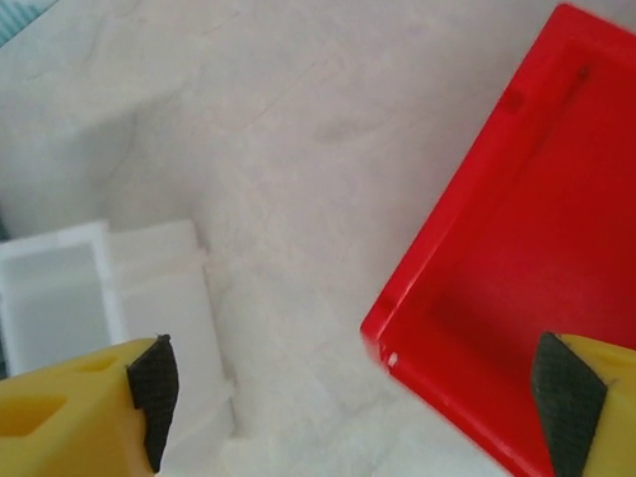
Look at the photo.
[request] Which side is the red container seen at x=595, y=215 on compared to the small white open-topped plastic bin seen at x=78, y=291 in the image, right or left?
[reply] Right
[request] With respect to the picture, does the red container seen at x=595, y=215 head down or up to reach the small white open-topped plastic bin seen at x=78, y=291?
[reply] Down
